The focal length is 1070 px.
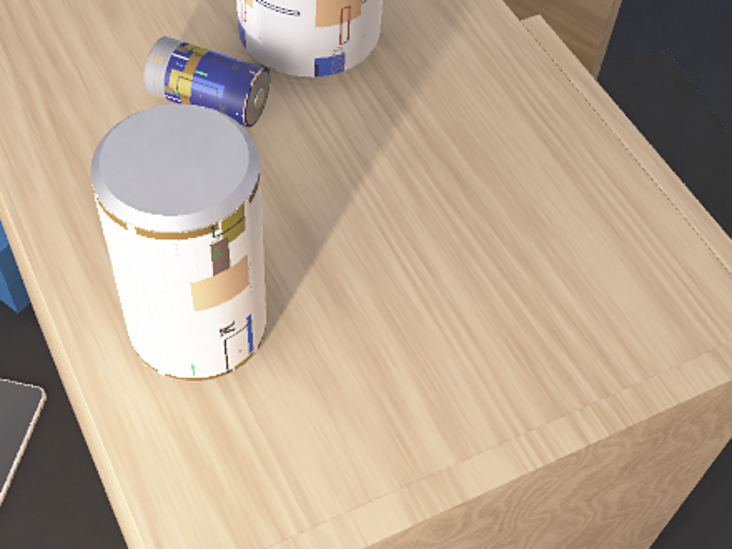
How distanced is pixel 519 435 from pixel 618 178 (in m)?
0.170

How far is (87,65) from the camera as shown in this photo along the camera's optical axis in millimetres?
616

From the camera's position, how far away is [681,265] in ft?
1.820

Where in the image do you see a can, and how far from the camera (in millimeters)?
(185, 238), 407 millimeters

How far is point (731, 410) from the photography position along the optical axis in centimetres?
55.8

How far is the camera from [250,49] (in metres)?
0.615

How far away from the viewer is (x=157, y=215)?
401mm

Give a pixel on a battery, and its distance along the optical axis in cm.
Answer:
[207,80], 57.3 cm

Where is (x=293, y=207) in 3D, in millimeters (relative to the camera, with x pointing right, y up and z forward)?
(-38, 35, 564)

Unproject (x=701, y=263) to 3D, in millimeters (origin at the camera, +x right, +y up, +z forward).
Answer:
(172, 5, 556)

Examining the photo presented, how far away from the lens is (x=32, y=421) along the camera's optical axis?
99.6 cm

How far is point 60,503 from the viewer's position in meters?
0.959

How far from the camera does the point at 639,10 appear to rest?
2396 millimetres
